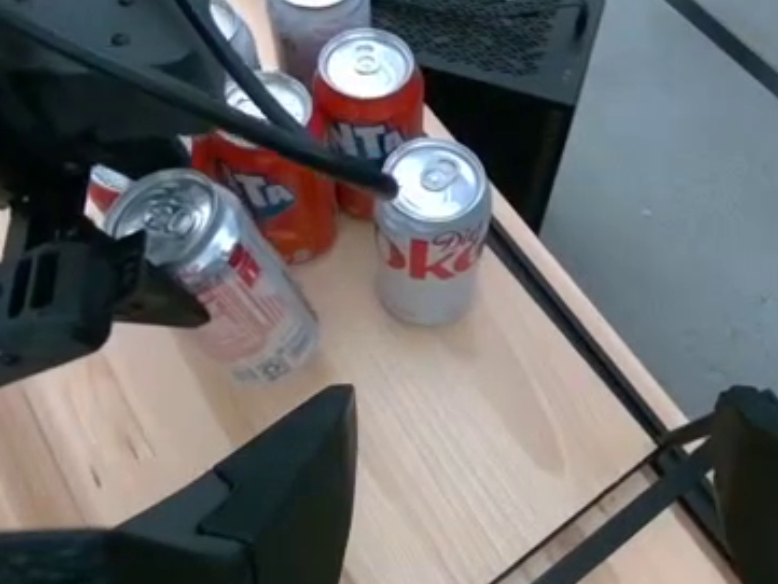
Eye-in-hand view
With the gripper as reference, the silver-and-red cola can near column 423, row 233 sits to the left.
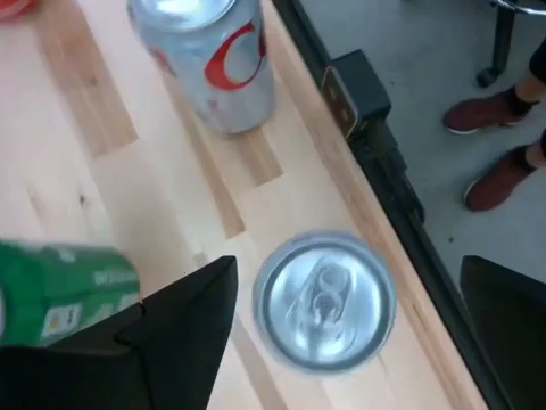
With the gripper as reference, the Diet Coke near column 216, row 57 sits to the left.
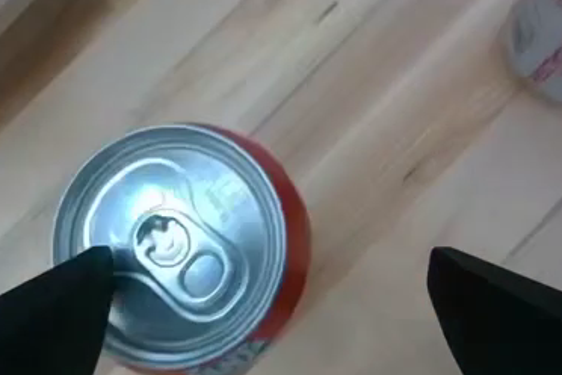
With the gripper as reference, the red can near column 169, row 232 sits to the left.
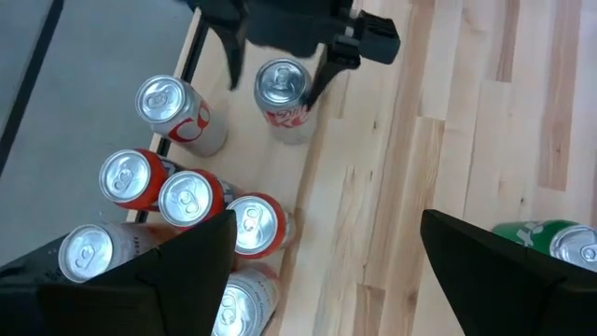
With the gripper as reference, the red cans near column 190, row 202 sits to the left.
